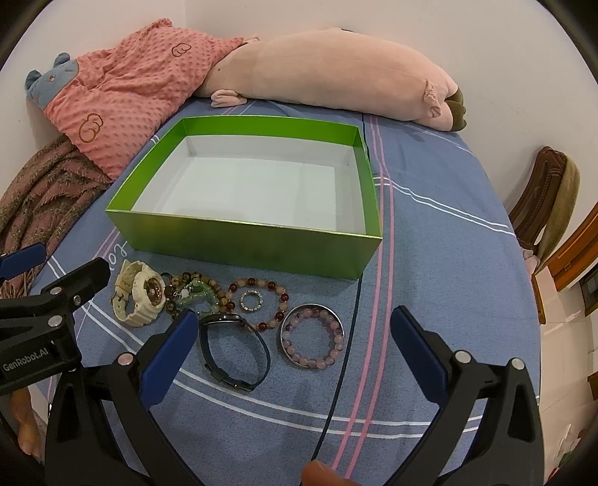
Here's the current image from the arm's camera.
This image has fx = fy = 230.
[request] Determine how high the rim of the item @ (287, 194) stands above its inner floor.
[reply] 2.8 inches
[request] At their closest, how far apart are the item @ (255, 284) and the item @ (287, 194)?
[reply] 0.4 inches
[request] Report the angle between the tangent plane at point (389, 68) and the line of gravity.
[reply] 33°
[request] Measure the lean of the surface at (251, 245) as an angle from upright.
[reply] 1°
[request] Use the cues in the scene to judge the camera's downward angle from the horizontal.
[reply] 55°
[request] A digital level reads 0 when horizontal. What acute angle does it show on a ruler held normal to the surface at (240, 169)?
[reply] 89°
